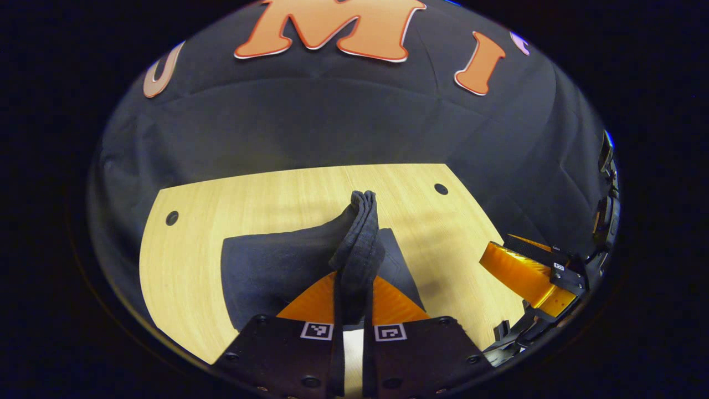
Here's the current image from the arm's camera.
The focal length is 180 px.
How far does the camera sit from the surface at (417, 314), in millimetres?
Roughly 81 millimeters.
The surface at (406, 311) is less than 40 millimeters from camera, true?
Nope.
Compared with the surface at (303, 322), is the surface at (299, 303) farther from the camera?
Yep.
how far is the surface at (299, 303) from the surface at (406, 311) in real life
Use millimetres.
66 millimeters
